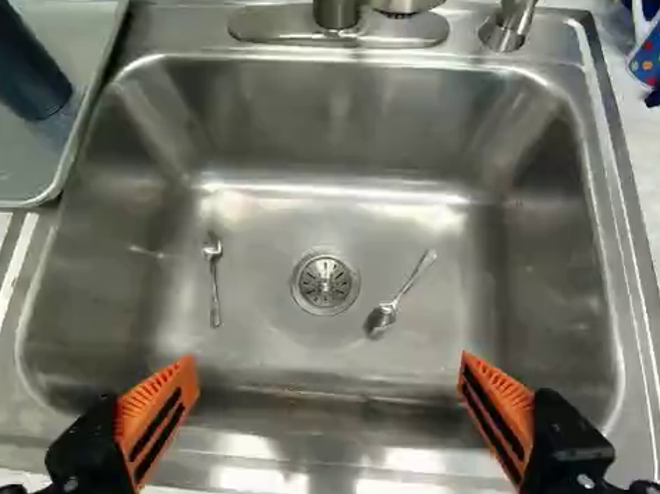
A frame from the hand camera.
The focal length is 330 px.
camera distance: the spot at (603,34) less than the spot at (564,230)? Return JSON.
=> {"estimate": false}
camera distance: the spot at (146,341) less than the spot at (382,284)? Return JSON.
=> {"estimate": true}
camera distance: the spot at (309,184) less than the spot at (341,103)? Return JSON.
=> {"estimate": false}
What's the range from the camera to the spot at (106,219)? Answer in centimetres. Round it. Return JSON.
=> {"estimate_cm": 40}
